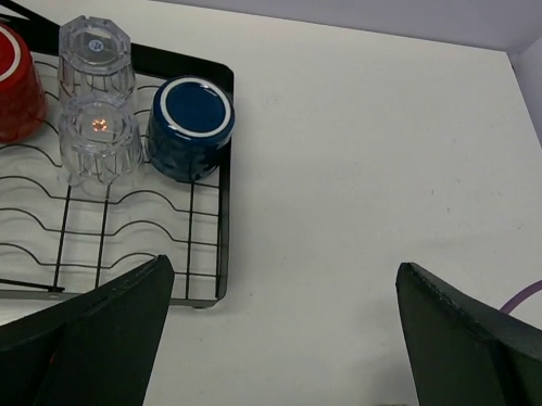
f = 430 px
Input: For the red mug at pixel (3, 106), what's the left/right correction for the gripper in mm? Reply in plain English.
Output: Looks like 270mm to the left.
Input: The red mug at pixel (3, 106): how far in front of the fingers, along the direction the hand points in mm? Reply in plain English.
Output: 240mm ahead.
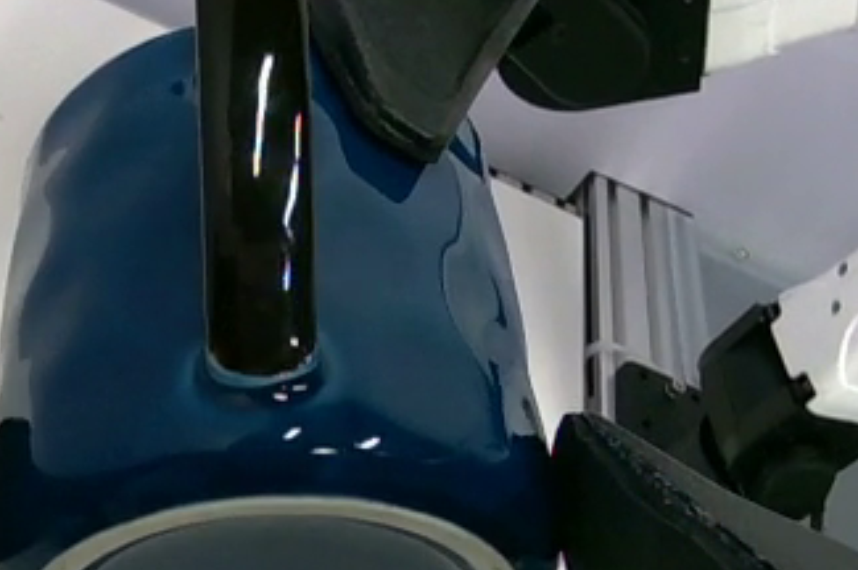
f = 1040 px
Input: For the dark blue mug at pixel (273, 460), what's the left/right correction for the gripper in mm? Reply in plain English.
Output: Looks like 4mm to the right.
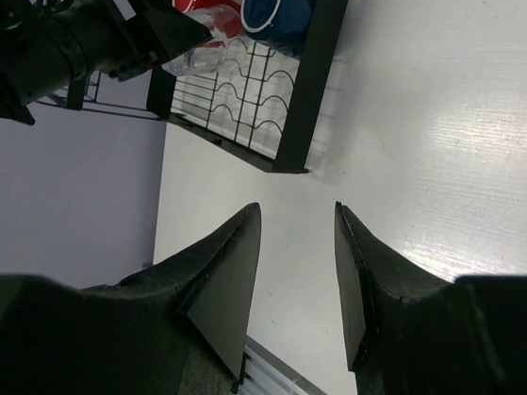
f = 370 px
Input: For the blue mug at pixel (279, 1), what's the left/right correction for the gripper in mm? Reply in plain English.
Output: Looks like 28mm to the left.
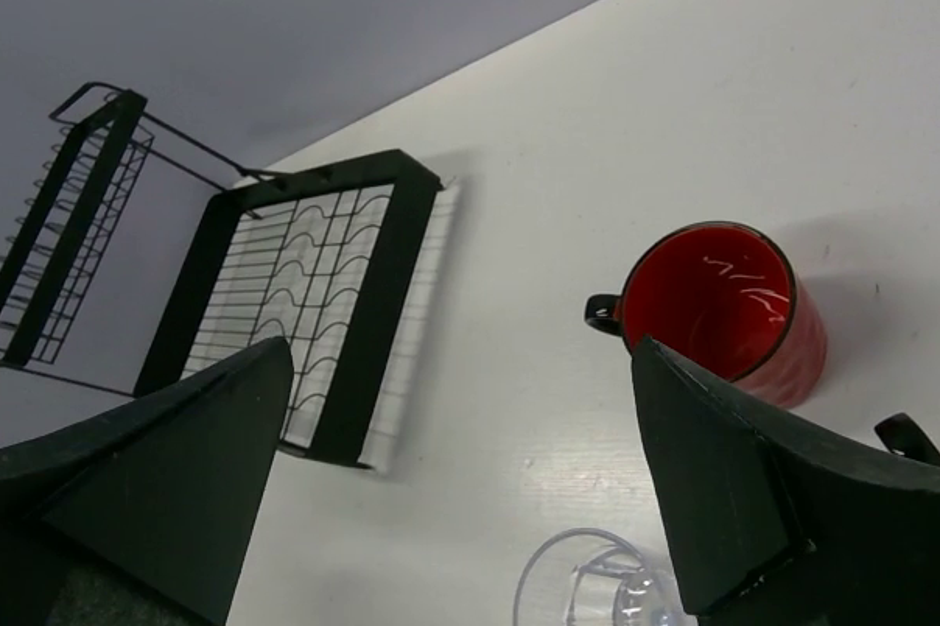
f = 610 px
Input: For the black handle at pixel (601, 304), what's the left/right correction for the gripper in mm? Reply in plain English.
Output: Looks like 73mm to the right.
